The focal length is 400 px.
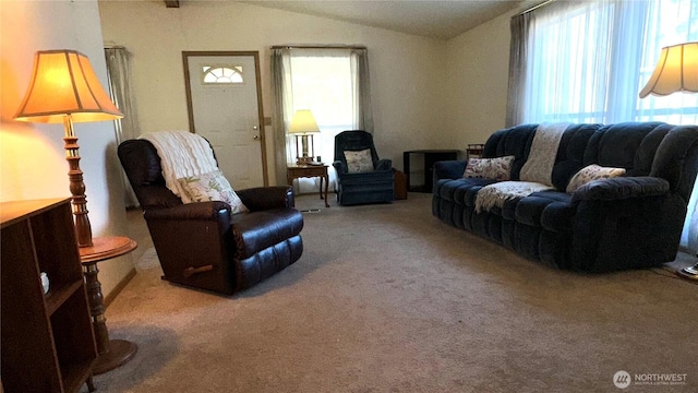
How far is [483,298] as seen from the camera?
2.26 meters

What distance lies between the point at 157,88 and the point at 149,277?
348cm

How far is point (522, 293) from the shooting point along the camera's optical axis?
2299 millimetres

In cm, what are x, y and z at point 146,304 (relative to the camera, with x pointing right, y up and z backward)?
(-120, -64, -238)

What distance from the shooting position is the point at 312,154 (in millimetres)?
5625

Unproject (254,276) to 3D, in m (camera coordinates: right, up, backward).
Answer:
(-0.58, -0.49, -2.46)

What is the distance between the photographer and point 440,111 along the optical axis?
632 cm

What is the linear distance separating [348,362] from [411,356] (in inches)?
10.8

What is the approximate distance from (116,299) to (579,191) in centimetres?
291

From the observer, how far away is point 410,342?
1838 mm

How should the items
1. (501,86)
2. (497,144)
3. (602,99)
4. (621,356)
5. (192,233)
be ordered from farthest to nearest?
(501,86) > (497,144) > (602,99) > (192,233) > (621,356)

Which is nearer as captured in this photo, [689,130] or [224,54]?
[689,130]

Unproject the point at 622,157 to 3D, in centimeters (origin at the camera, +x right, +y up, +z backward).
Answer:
(191, 27, -280)

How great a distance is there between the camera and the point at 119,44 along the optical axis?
205 inches

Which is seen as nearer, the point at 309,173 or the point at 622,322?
the point at 622,322

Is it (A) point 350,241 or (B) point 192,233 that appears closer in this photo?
(B) point 192,233

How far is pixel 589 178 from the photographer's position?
9.16 feet

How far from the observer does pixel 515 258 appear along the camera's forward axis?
114 inches

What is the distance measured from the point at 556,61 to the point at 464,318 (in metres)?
3.02

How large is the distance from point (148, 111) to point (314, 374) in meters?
4.96

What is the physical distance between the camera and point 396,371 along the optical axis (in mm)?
1620

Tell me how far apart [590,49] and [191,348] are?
12.5ft

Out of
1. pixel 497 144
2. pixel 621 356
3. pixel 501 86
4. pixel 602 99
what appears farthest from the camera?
pixel 501 86
